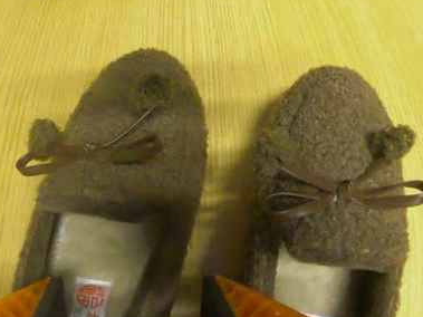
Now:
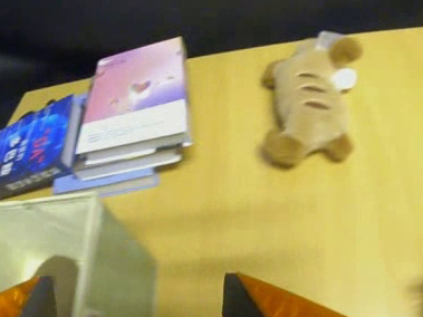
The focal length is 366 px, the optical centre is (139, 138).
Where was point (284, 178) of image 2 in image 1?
[41, 3]
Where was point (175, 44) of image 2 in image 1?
out of view
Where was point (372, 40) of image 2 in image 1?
out of view
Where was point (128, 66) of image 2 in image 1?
out of view
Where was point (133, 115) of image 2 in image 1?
out of view
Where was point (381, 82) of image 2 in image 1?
out of view
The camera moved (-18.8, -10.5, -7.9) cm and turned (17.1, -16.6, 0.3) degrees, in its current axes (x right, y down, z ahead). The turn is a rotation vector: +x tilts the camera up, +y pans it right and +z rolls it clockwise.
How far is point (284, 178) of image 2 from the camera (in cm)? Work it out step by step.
In image 1: (41, 3)
Lens distortion: too large to triangulate
Depth by eye ~ 46.5 cm
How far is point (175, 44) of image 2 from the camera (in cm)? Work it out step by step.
In image 1: out of view, so can't triangulate
Depth by eye ~ 63.9 cm
